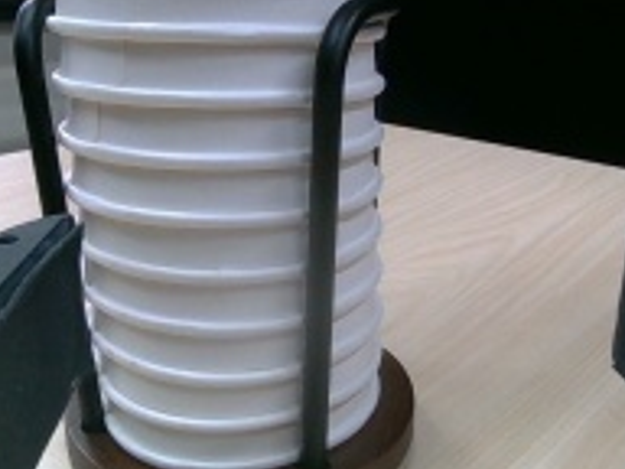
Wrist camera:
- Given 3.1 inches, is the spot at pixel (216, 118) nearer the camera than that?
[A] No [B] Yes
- A
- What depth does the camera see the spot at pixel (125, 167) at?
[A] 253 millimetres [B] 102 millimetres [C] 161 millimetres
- C
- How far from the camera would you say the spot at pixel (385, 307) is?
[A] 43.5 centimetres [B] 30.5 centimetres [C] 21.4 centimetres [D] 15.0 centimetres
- B
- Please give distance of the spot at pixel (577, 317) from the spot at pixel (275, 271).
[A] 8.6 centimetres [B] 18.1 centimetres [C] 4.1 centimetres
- B
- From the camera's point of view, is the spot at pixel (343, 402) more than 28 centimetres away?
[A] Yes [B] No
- B
